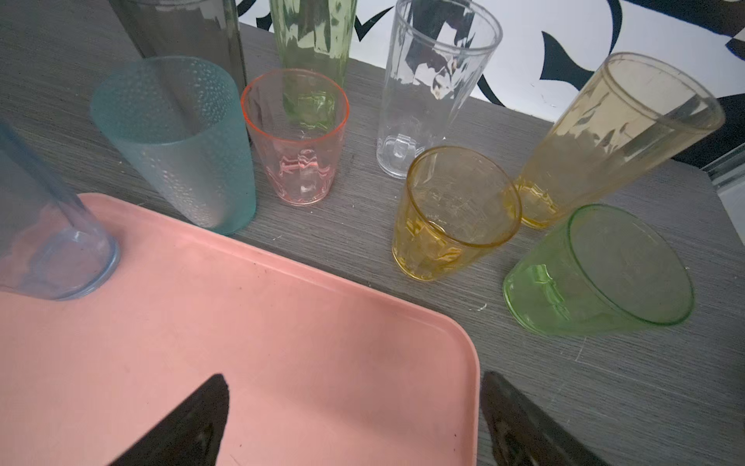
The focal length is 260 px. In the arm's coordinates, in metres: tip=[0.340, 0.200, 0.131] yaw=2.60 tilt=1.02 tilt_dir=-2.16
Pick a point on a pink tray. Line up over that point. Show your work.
Pink tray: pixel (350, 371)
Where the gripper would land: (342, 395)
Gap right in the picture ≈ 0.007 m
Gap up in the picture ≈ 0.014 m
Picture right, in the arm's axes = (cos(yaw), sin(yaw)) = (cos(2.60), sin(2.60)) = (-0.857, 0.516)
Picture up, in the arm's axes = (-sin(yaw), cos(yaw)) = (-0.516, -0.857)
Move = gap right × picture right + gap up × picture up = 0.007 × (-0.857, 0.516) + 0.014 × (-0.516, -0.857) = (-0.013, -0.008) m
Target = tip + move = (0.340, 0.200) + (-0.013, -0.008) = (0.327, 0.192) m
Length of the move = √((-0.013)² + (-0.008)²) = 0.015 m
Lined up already (within 0.02 m)? 0.015 < 0.02, so yes
